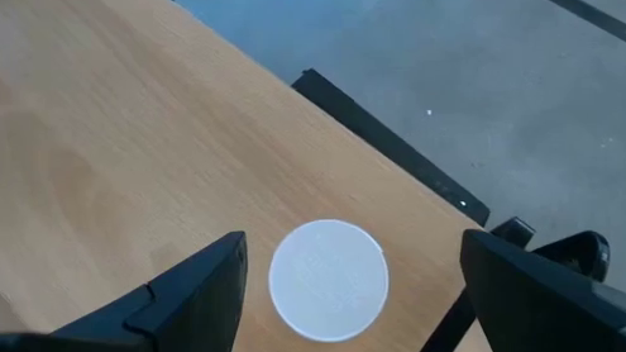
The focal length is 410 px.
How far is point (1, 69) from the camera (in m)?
0.268
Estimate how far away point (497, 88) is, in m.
1.420
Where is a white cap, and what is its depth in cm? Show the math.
Position in the image: (329, 275)
Opposite edges: (328, 220), (328, 341)
Span in the image = 341 − 220 = 121 px
Real span ≈ 4.4 cm
Distance = focal length × real span / span in the image = 410 × 4.4 / 121 = 14.9 cm
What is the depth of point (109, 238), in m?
0.227
